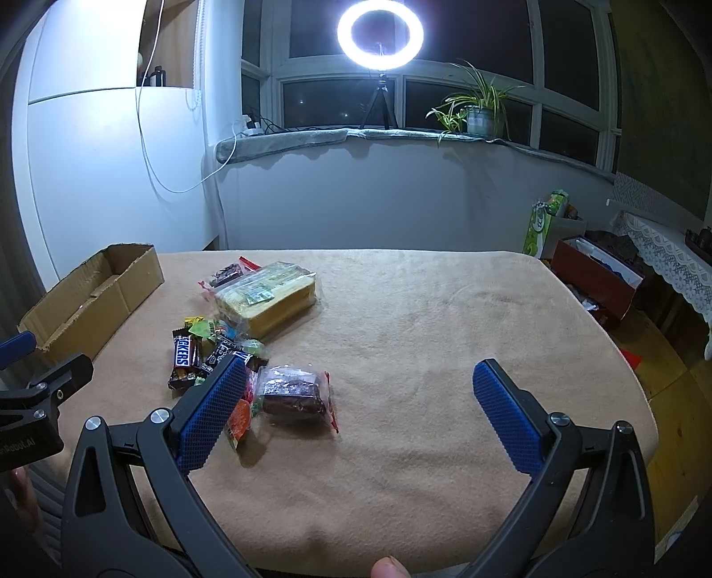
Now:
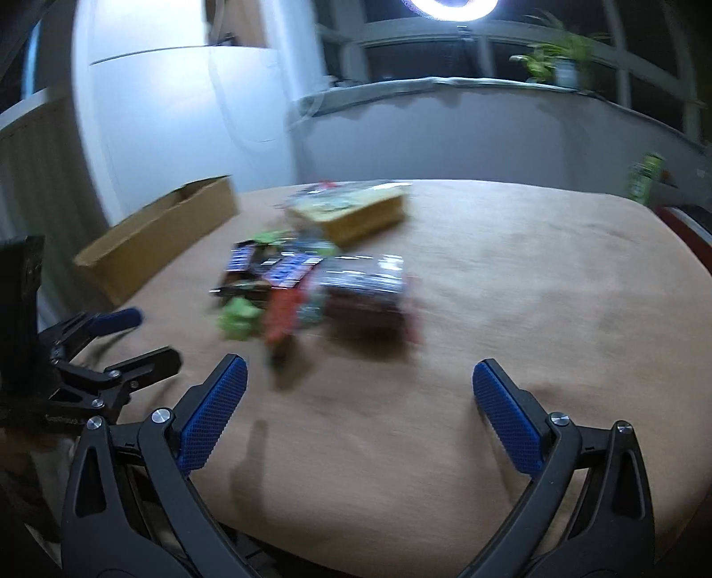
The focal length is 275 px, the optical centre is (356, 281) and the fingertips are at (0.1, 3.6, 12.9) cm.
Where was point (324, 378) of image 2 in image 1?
[274, 454]
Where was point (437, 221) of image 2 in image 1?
[343, 304]
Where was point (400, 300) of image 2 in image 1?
[318, 391]
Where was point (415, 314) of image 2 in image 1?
[331, 400]
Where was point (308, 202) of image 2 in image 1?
[231, 294]
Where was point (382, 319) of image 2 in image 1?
[305, 414]
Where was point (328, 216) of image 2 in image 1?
[250, 312]
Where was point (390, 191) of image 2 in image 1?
[303, 280]
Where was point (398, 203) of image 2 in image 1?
[310, 290]
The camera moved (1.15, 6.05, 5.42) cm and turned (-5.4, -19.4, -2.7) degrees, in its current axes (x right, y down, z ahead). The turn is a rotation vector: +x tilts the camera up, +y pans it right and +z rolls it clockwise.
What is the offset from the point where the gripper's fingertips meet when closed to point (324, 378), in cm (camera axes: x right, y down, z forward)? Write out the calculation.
Match in image 1: (274, 454)
Lens distortion: too large to triangulate
Estimated depth ≈ 13.6 cm
Right of the camera ≈ -1.7 cm
Down from the camera ≈ 5.1 cm
Offset = (right, down, depth) - fingertips = (-1.7, 5.1, 13.6) - (0.1, 3.6, 12.9) = (-1.8, 1.5, 0.7) cm
Between the fingers? maybe
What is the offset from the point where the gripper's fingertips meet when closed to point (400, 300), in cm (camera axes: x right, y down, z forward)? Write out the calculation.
Match in image 1: (318, 391)
Lens distortion: too large to triangulate
Estimated depth ≈ 14.0 cm
Right of the camera = (x - centre x) * depth / focal length = (400 - 356) * 14.0 / 275 = 2.2 cm
Down from the camera = (y - centre y) * depth / focal length = (300 - 281) * 14.0 / 275 = 1.0 cm
Offset = (right, down, depth) - fingertips = (2.2, 1.0, 14.0) - (0.1, 3.6, 12.9) = (2.1, -2.6, 1.1) cm
Between the fingers? no
